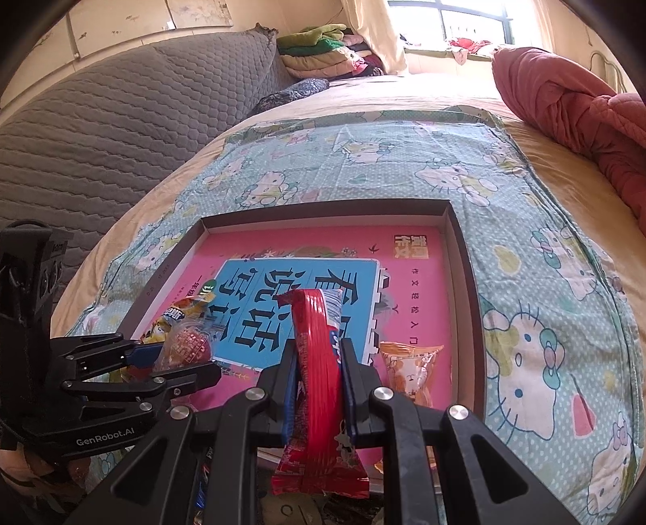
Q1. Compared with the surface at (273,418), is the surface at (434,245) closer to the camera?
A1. Nope

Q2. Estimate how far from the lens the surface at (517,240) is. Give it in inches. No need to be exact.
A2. 7 inches

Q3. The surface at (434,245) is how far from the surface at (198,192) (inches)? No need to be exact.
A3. 18 inches

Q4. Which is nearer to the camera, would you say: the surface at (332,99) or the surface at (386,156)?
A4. The surface at (386,156)

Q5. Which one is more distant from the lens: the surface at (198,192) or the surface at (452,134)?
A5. The surface at (198,192)

